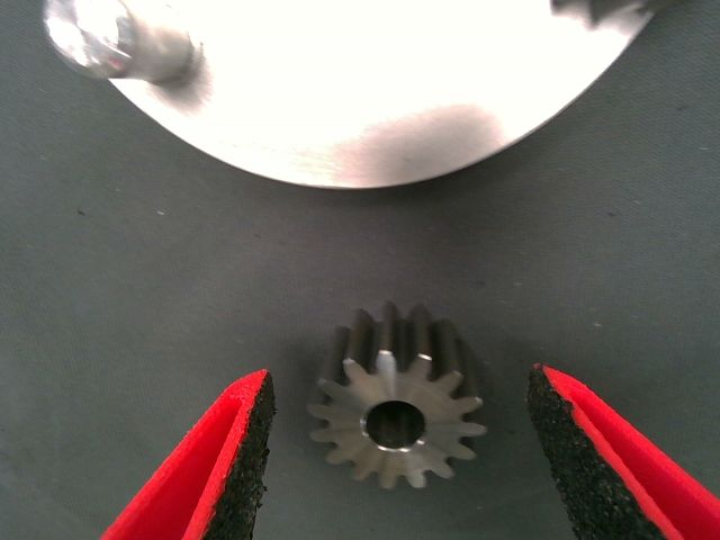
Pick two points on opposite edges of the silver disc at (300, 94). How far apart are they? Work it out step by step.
Actual size ≈ 10.0 cm
Edges: (123, 94), (579, 94)
Size in the image = 579 - 123 = 456 px
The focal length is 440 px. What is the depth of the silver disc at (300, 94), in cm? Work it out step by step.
Depth = focal length · actual size / size in the image = 440 · 10.0 / 456 = 9.6 cm
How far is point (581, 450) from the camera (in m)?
0.08
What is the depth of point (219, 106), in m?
0.09
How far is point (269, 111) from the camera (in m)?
0.09
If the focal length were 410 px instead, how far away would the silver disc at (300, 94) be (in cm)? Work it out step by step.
Depth = focal length · actual size / size in the image = 410 · 10.0 / 456 = 9.0 cm
